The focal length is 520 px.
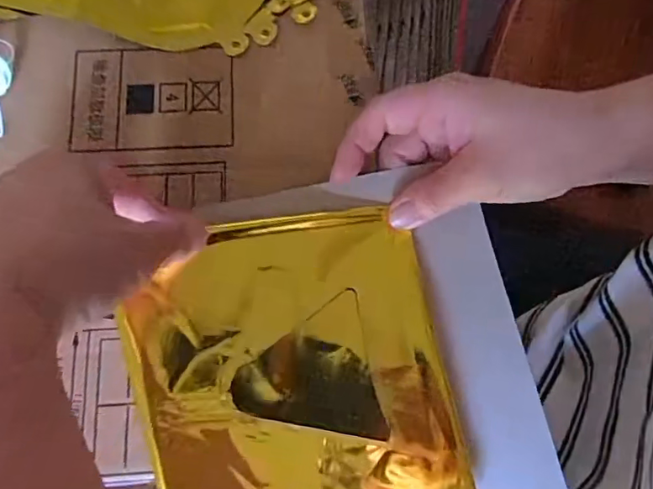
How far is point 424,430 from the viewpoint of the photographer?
0.256 metres

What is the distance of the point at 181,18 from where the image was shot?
1.047ft

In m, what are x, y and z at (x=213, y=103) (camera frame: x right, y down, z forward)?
(-0.064, -0.080, 0.305)

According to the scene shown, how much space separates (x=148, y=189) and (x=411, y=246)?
0.480ft

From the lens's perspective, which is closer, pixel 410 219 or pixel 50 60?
pixel 410 219

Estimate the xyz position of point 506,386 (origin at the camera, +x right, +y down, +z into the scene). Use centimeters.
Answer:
(9.5, 7.5, 26.9)

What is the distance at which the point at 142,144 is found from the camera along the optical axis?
29.8 centimetres

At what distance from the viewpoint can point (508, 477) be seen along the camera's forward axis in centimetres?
24.9

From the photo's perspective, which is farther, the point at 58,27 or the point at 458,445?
the point at 58,27

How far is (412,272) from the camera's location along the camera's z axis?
0.920 feet

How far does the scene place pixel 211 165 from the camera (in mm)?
294

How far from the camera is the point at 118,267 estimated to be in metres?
0.198

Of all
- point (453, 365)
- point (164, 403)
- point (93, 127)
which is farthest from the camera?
point (93, 127)

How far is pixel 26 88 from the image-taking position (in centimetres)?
30.5

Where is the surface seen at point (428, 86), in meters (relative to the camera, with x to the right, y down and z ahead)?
(0.051, -0.078, 0.261)

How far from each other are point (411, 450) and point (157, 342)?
0.440 feet

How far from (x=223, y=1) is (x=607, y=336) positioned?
313mm

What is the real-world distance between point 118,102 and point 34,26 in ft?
0.227

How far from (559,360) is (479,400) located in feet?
0.372

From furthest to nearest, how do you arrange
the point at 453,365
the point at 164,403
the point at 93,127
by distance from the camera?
the point at 93,127, the point at 453,365, the point at 164,403

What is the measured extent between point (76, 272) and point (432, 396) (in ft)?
0.579

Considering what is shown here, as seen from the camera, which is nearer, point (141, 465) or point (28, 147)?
point (141, 465)

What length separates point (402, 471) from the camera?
246mm
